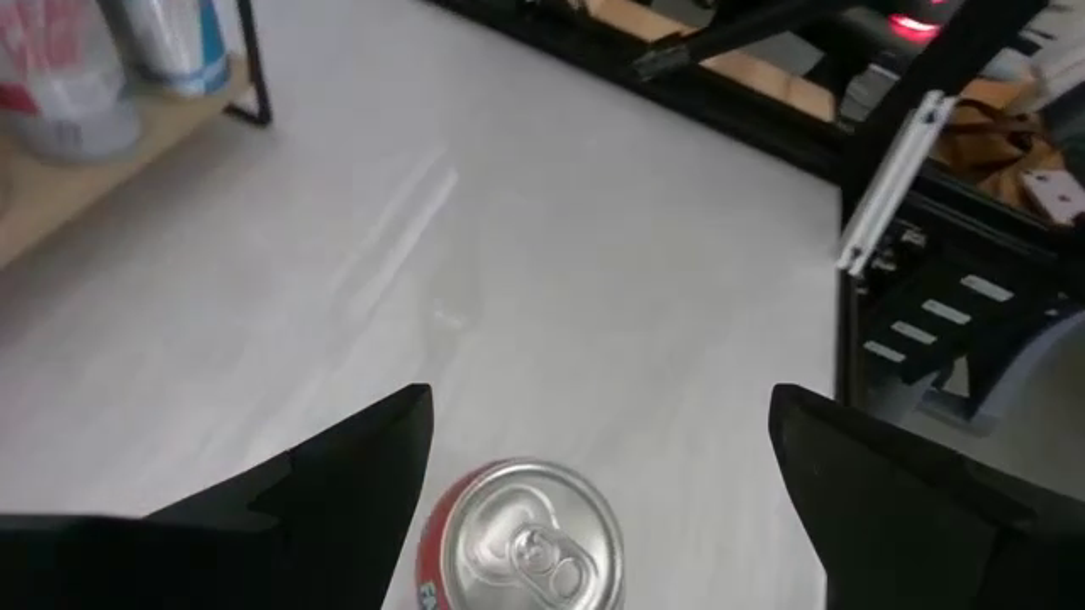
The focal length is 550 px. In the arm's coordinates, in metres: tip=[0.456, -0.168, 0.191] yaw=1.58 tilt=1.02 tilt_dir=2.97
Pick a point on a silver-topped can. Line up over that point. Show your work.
Silver-topped can: pixel (521, 536)
Going straight down, the gripper lands at: (519, 508)
Error right in the picture ≈ 0.001 m
Error up in the picture ≈ -0.008 m
Picture right, in the arm's axes = (cos(yaw), sin(yaw)) = (cos(1.58), sin(1.58)) = (-0.009, 1.000)
Picture up, in the arm's axes = (-sin(yaw), cos(yaw)) = (-1.000, -0.009)
Move = error right × picture right + error up × picture up = 0.001 × (-0.009, 1.000) + (-0.008) × (-1.000, -0.009) = (0.008, 0.001) m
Target = tip + move = (0.456, -0.168) + (0.008, 0.001) = (0.464, -0.167) m
Length of the move = √(0.008² + 0.001²) = 0.008 m
Lined up to begin with (within 0.02 m)? 0.008 < 0.02, so yes
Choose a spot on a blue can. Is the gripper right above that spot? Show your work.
Blue can: pixel (172, 31)
Going straight down, the gripper lands at: (519, 508)
Error right in the picture ≈ -0.188 m
Error up in the picture ≈ 0.235 m
Picture right, in the arm's axes = (cos(yaw), sin(yaw)) = (cos(1.58), sin(1.58)) = (-0.009, 1.000)
Picture up, in the arm's axes = (-sin(yaw), cos(yaw)) = (-1.000, -0.009)
Move = error right × picture right + error up × picture up = -0.188 × (-0.009, 1.000) + 0.235 × (-1.000, -0.009) = (-0.233, -0.190) m
Target = tip + move = (0.456, -0.168) + (-0.233, -0.190) = (0.223, -0.358) m
Length of the move = √((-0.233)² + (-0.190)²) = 0.301 m
Lined up (within 0.02 m)? 0.301 ≥ 0.02, so no
